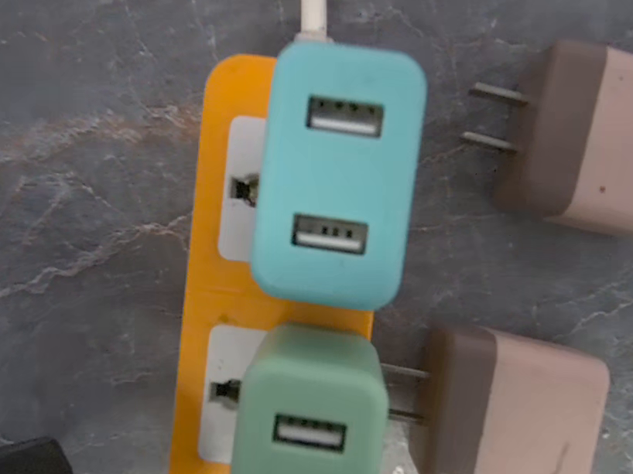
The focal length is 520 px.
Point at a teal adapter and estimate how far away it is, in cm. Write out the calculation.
Pixel: (346, 107)
Edge pixels: (262, 165), (413, 186)
Size in pixels = √((413 − 262)² + (186 − 165)²) = 152 px
Real size ≈ 2.5 cm
Distance = focal length × real size ÷ size in pixels = 520 × 2.5 ÷ 152 = 8.6 cm
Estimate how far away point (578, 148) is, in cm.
13.2
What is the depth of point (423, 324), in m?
0.16
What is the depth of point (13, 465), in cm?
14.1
